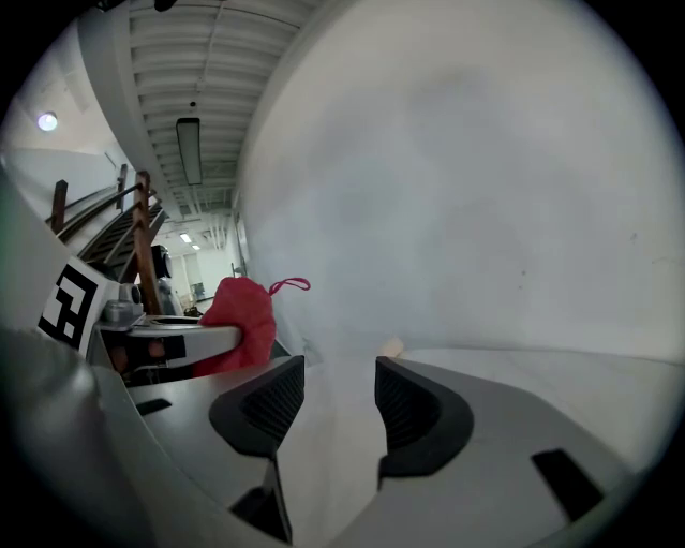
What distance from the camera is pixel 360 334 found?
0.583 m

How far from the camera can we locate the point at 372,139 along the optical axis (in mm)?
381

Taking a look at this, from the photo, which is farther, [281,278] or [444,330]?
[281,278]

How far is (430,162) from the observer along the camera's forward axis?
0.963ft

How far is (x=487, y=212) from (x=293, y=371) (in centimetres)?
38.3

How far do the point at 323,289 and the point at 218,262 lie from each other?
13.421ft

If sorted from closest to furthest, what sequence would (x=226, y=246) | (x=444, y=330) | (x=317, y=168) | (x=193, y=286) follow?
(x=444, y=330)
(x=317, y=168)
(x=193, y=286)
(x=226, y=246)

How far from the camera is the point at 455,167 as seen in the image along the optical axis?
260 mm

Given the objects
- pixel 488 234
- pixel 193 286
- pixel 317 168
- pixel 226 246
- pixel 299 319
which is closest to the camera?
pixel 488 234

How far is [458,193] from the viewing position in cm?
27.1

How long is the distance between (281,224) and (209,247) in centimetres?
376.0

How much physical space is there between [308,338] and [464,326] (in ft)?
2.937

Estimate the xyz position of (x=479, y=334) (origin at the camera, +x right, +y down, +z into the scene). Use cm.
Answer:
(29.9, 13.0, 27.7)

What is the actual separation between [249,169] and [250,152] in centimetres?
19.3

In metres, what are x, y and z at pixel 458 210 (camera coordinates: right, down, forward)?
(0.238, -0.131, 0.279)

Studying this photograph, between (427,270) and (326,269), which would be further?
(326,269)

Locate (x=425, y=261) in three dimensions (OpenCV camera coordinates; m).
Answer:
(0.196, -0.031, 0.359)

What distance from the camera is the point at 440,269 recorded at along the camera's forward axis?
0.334 m

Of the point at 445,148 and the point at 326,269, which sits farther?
the point at 326,269

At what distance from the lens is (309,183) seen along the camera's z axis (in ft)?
2.154

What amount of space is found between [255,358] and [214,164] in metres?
2.950

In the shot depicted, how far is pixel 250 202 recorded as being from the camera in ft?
5.139

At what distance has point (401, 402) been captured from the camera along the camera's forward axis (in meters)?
0.063
